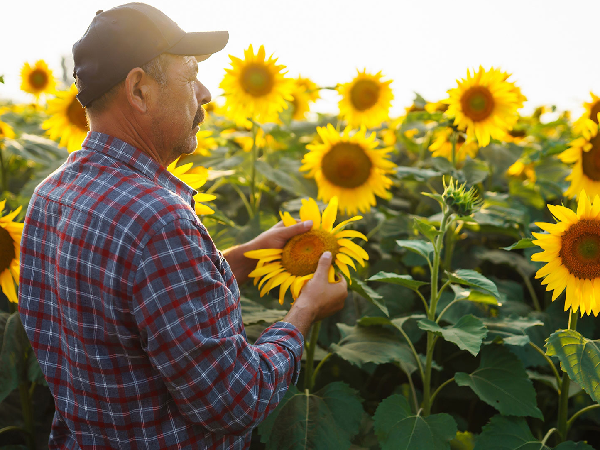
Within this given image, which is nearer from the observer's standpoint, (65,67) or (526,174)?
(526,174)

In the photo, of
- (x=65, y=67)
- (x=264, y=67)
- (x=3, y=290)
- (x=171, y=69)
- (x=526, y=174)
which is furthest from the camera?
(x=65, y=67)

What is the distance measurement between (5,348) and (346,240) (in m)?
1.56

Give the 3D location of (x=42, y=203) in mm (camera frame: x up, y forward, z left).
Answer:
(65, 1457, 755)

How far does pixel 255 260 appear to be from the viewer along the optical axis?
2.09 metres

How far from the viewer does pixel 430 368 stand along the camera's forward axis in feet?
6.79

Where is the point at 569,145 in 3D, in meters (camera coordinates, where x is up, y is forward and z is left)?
(0.40, 2.43, -1.36)

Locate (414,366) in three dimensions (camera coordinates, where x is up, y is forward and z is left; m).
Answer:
(-0.60, 2.10, -0.49)

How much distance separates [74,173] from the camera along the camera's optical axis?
1.43 m

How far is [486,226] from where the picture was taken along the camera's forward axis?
2.61 m

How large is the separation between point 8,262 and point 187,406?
4.04 ft

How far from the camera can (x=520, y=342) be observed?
1.84m

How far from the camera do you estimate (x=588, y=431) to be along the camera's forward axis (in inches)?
109

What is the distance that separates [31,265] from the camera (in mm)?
1524

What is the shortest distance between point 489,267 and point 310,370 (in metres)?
1.86

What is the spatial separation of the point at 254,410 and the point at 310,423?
61 cm

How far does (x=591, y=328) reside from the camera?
246 cm

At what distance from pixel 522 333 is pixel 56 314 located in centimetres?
176

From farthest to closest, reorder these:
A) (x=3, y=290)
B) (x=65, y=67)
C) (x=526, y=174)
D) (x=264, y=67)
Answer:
(x=65, y=67)
(x=526, y=174)
(x=264, y=67)
(x=3, y=290)

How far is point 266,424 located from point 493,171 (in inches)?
91.0

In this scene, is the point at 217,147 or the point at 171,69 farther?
the point at 217,147

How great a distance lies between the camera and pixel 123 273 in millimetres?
1242
